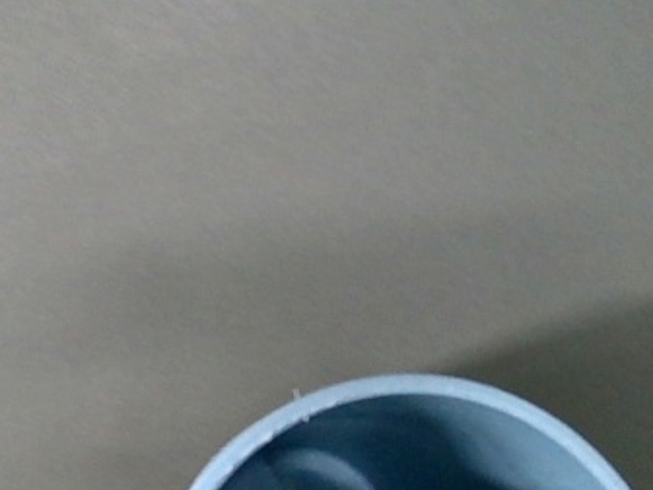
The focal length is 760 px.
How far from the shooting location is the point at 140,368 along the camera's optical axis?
235 mm

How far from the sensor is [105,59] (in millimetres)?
207

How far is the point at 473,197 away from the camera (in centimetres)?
18.0

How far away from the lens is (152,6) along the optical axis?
0.20 metres

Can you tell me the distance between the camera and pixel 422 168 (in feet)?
0.60

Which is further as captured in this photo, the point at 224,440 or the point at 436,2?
the point at 224,440

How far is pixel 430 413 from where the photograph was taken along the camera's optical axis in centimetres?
15.0

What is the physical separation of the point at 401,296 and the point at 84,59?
4.31 inches

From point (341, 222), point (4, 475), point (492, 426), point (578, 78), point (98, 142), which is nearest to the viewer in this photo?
point (492, 426)

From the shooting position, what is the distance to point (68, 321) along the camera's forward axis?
242 mm

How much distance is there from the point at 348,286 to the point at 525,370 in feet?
0.16

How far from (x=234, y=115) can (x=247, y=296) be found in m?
0.05

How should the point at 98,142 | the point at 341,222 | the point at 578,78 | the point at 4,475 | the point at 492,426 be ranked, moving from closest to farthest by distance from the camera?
the point at 492,426 < the point at 578,78 < the point at 341,222 < the point at 98,142 < the point at 4,475

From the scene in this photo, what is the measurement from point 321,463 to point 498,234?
3.03 inches

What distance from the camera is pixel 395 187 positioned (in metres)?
0.19

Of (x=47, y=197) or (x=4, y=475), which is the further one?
(x=4, y=475)

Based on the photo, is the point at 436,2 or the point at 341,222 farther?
the point at 341,222

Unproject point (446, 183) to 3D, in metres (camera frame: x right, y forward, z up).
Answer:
(0.027, 0.182, 0.014)

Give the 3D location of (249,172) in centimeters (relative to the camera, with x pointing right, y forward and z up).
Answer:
(-2.1, 20.0, 1.9)

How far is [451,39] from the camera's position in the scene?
172mm

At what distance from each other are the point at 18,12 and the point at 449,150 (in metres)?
0.13

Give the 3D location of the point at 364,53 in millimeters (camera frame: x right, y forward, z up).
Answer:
(8, 180, 44)
